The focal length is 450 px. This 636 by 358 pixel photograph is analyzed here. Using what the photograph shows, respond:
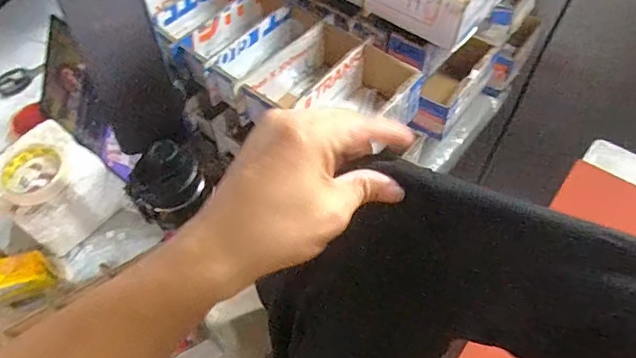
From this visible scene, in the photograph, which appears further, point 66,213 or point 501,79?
point 501,79

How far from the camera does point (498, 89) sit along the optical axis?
2.668 ft

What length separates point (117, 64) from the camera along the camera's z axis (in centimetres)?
52.9

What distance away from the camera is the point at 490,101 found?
832 mm

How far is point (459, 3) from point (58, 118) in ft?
2.02

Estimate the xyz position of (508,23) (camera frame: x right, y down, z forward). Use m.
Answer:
(0.310, -0.253, 0.740)

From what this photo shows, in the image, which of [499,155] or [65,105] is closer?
[65,105]

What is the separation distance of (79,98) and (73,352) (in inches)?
21.15

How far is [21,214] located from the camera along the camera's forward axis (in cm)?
61.9

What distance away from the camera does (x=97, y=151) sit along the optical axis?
68.9 cm

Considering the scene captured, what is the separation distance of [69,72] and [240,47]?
267 mm

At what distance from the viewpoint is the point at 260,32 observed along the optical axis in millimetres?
623

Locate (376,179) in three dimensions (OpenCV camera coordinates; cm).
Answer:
(3.6, 0.0, 27.8)

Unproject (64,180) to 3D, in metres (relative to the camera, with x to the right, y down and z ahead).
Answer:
(-0.353, 0.001, 0.633)

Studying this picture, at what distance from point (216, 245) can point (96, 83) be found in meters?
0.39

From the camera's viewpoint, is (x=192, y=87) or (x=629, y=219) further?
(x=192, y=87)

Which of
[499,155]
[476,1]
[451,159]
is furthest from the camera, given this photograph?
[499,155]

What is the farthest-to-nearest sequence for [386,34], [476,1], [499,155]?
[499,155] → [386,34] → [476,1]

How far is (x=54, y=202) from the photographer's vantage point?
0.64 m

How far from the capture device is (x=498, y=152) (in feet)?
3.06

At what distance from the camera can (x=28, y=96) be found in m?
0.95

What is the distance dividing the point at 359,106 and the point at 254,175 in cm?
40.1

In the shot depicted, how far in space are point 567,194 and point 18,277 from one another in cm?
73.2
